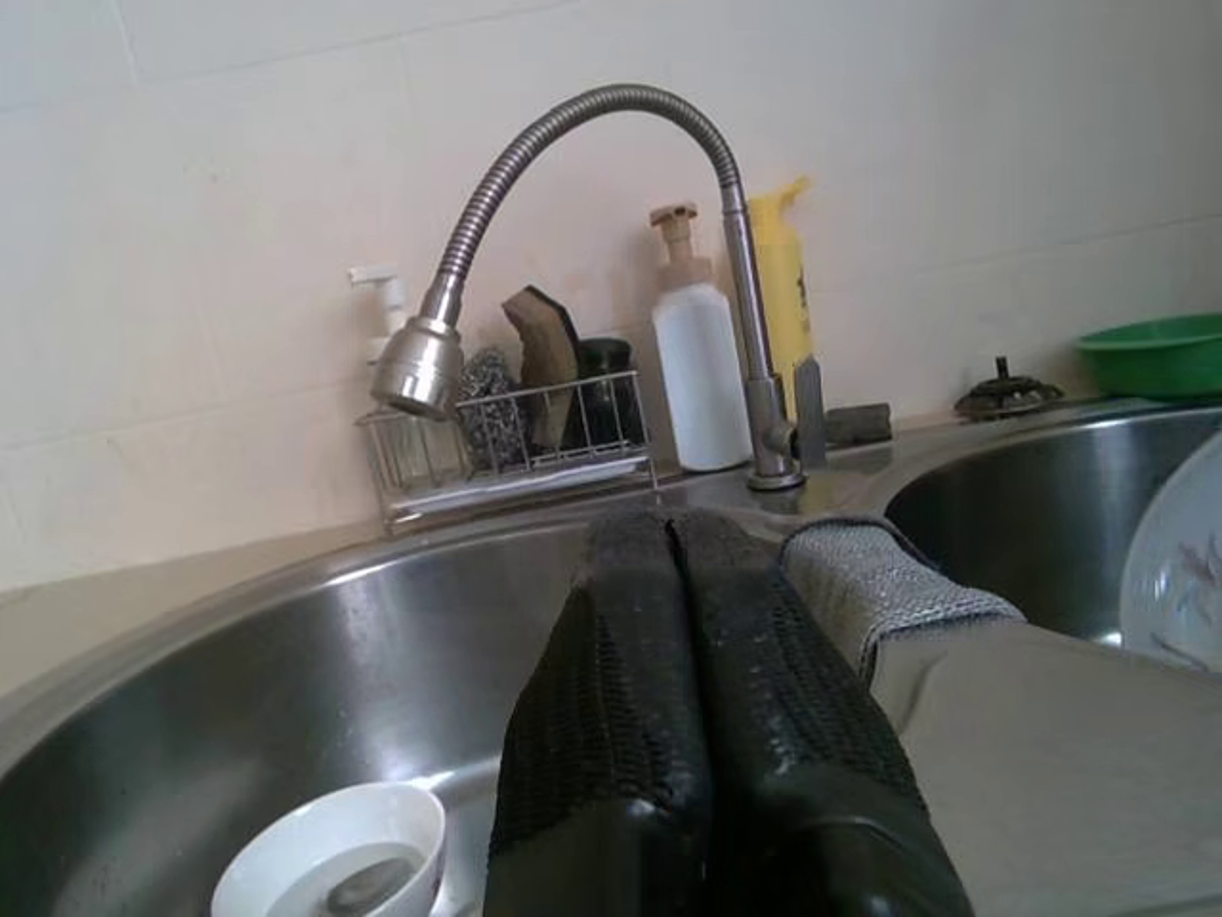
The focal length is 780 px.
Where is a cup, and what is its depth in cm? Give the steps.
Pixel: (333, 868)
Opposite edges: (243, 849), (445, 849)
Apparent span = 445 - 243 = 202 px
Real span ≈ 11.0 cm
Depth = focal length * real span / apparent span = 780 * 11.0 / 202 = 42.5 cm
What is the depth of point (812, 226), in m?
0.592
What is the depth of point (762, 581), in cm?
7.4
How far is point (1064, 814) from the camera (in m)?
0.179
